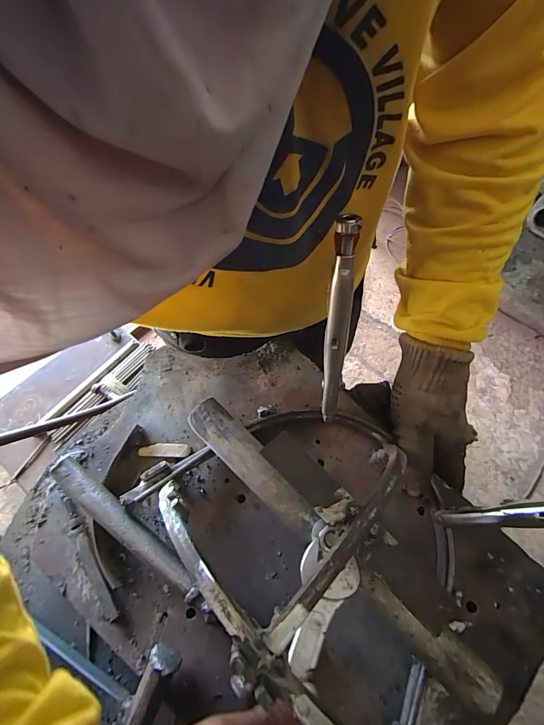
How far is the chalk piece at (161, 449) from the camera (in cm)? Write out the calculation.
Edge pixels: (138, 449), (191, 451)
Physical span ≈ 5.0 cm
Apparent span = √((191 − 138)² + (451 − 449)²) = 53 px
Focal length ≈ 350 px
Depth = focal length × physical span / apparent span = 350 × 5.0 / 53 = 33.0 cm
